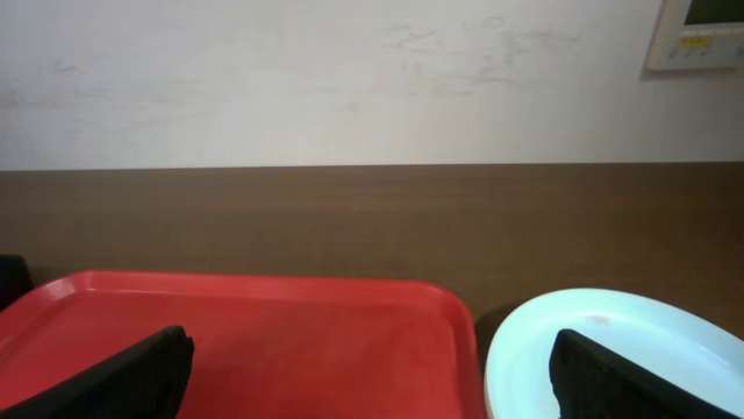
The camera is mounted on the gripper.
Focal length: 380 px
Is the plate at (x=682, y=348) leftward or rightward of the gripper? Tell me briefly.
Right, no doubt.
tcp to the plate at (x=682, y=348) along the approach axis, how far
I need it in millimeters. Tell me briefly.
The plate at (x=682, y=348) is 132 millimetres ahead.
What's the gripper-frame vertical offset between the gripper's line and the plate at (x=682, y=348) (millimeters)? Tell me briefly.
Approximately 132 millimetres down.
